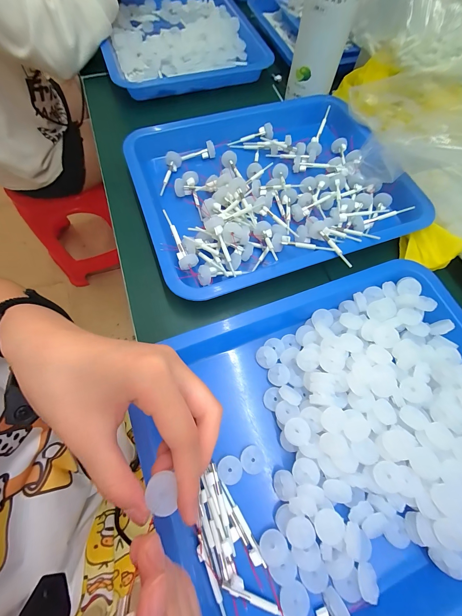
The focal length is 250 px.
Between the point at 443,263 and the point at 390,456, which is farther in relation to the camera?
the point at 443,263

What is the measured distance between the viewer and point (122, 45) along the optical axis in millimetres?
436

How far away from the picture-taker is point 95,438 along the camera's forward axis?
0.445 feet

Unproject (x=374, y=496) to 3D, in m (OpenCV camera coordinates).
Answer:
(0.117, 0.154, 0.207)

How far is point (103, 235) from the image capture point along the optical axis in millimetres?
1220

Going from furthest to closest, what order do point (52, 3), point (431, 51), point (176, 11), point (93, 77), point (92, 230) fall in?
point (92, 230)
point (176, 11)
point (93, 77)
point (52, 3)
point (431, 51)

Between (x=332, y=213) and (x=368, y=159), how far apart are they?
0.09 m

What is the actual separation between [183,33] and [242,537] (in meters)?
0.70

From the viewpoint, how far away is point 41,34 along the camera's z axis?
37.3 centimetres

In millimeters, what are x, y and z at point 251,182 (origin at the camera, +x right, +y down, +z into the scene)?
(27, -163, 330)

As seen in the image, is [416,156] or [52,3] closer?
[416,156]

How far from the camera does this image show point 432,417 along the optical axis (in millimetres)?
217

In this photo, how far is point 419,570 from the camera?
19.7 cm

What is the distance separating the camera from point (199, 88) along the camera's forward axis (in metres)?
0.42

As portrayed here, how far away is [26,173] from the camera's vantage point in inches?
24.11

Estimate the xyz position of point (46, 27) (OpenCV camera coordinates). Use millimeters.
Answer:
(-268, -407, 369)

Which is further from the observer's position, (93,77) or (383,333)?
(93,77)

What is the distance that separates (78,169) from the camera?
0.71m

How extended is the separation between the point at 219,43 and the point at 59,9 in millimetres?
245

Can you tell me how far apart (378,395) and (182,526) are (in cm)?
19.2

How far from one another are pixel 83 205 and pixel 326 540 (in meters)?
0.95

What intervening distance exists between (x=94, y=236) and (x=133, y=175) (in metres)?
1.06

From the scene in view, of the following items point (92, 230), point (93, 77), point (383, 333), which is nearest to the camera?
point (383, 333)
